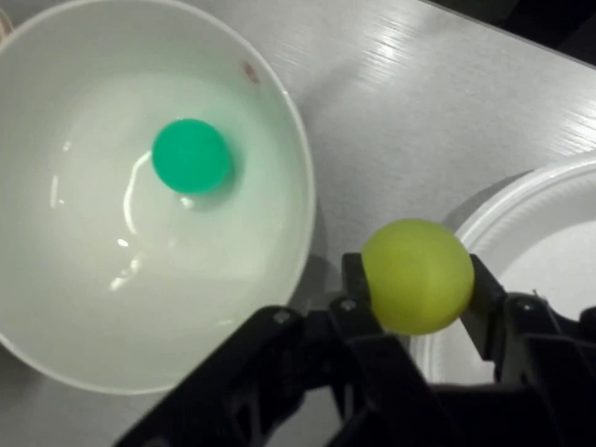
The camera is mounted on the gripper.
How far is the white bowl at pixel (66, 311) from me, looking through this camera? [m] A rough figure will do. Reply in plain English.
Answer:
The depth is 0.25 m.
How far is the yellow-green ball at pixel (418, 274) from me, looking through this camera? [m] A rough figure will do. Reply in plain English.
Answer:
The yellow-green ball at pixel (418, 274) sits about 0.15 m away.
Depth comparison between the point at (190, 57) and the point at (97, 223): which is farther? Reply in plain English.
Answer:
That would be the point at (97, 223).
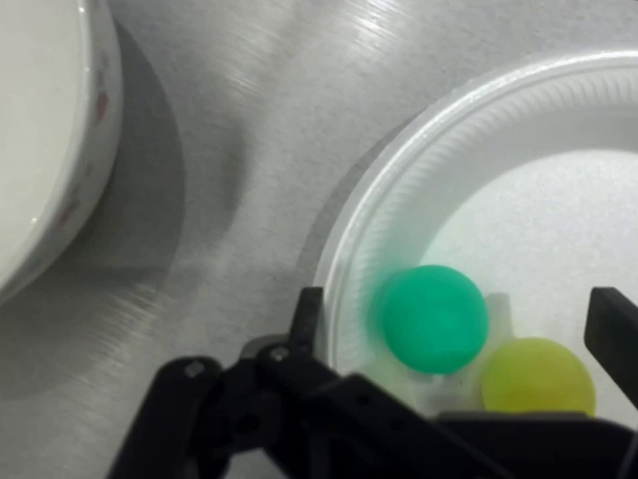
How far is the green ball at pixel (434, 319) from me, looking through this camera? [m] A rough figure will do. Reply in plain English.
Answer:
The depth is 0.18 m.
How far is the yellow ball at pixel (538, 376) from me, looking through this camera? [m] A rough figure will do. Reply in plain English.
Answer:
The yellow ball at pixel (538, 376) sits about 0.18 m away.
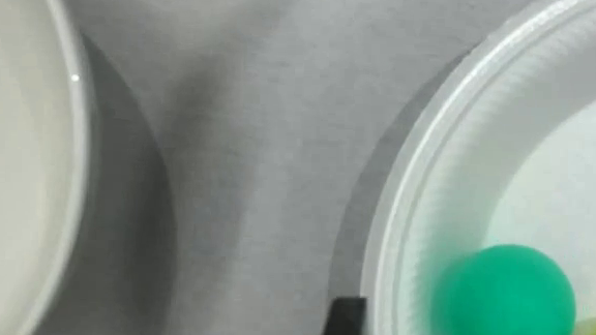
How far is the green ball at pixel (510, 308) from me, looking through this camera? [m] A rough figure will do. Reply in plain English.
Answer:
The depth is 0.22 m.
How far is the point at (417, 128) from me, looking through this camera? [m] A rough figure will do. Reply in plain English.
Answer:
The point at (417, 128) sits about 0.23 m away.
